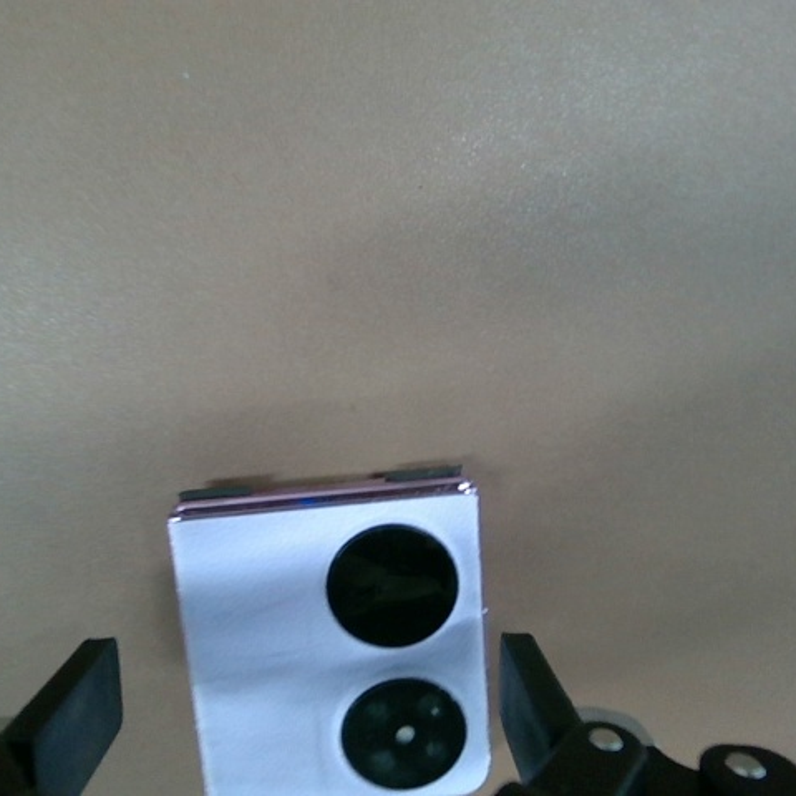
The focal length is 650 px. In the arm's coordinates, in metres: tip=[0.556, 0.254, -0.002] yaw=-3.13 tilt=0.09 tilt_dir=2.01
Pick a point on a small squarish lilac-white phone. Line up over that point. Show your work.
Small squarish lilac-white phone: pixel (315, 639)
Where the gripper would land: (313, 648)
Error right in the picture ≈ 0.001 m
Error up in the picture ≈ 0.005 m
Picture right, in the arm's axes = (cos(yaw), sin(yaw)) = (cos(-3.13), sin(-3.13)) = (-1.000, -0.012)
Picture up, in the arm's axes = (-sin(yaw), cos(yaw)) = (0.012, -1.000)
Move = error right × picture right + error up × picture up = 0.001 × (-1.000, -0.012) + 0.005 × (0.012, -1.000) = (-0.001, -0.005) m
Target = tip + move = (0.556, 0.254) + (-0.001, -0.005) = (0.555, 0.249) m
Length of the move = √((-0.001)² + (-0.005)²) = 0.005 m
Already lined up (within 0.02 m)? 0.005 < 0.02, so yes
